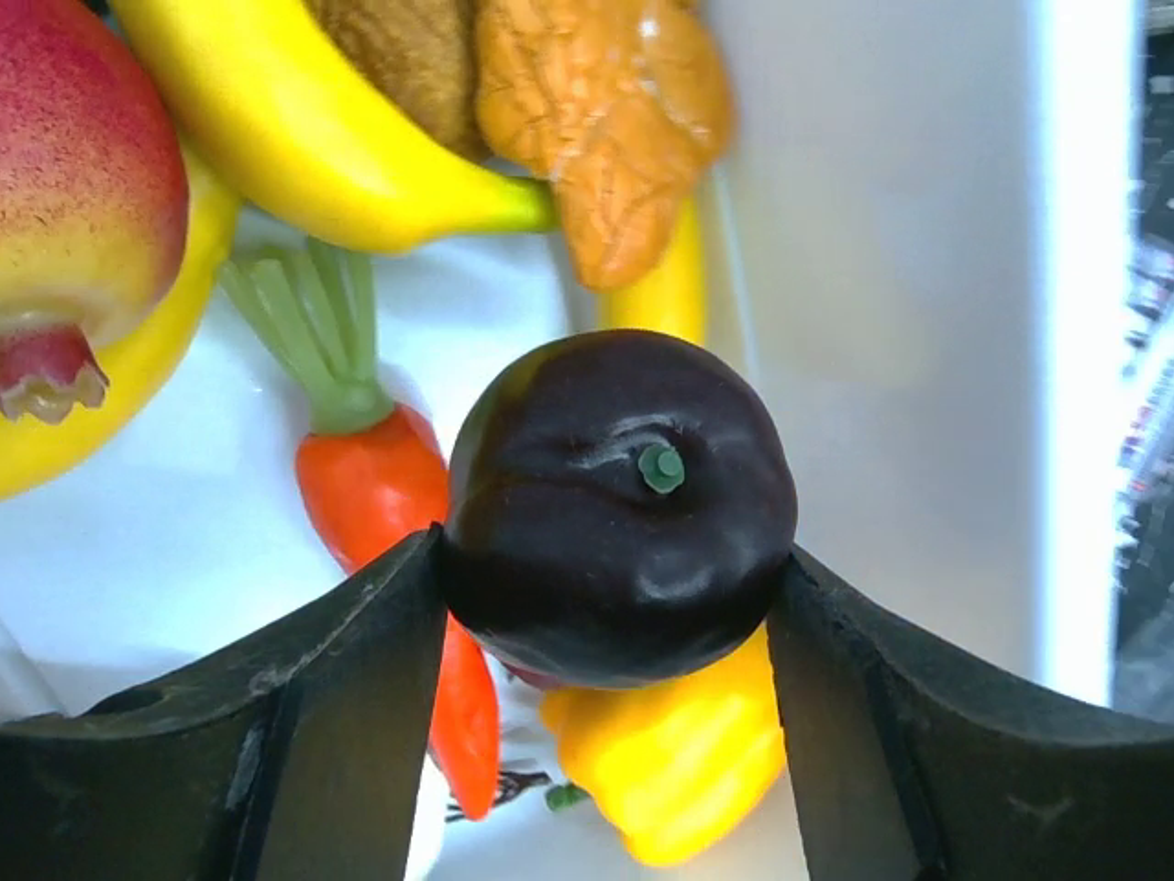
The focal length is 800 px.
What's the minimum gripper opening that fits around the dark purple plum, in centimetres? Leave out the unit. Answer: 5.5
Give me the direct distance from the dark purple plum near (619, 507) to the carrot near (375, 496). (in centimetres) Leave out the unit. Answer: 11.3
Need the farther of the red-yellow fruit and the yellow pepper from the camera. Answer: yellow pepper
